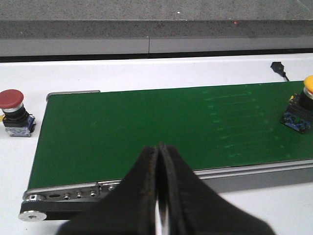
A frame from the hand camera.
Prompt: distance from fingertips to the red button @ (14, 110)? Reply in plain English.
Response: The red button @ (14, 110) is located 31.5 cm from the end effector's fingertips.

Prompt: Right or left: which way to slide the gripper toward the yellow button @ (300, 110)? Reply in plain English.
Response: Measured against the claw, the yellow button @ (300, 110) lies right.

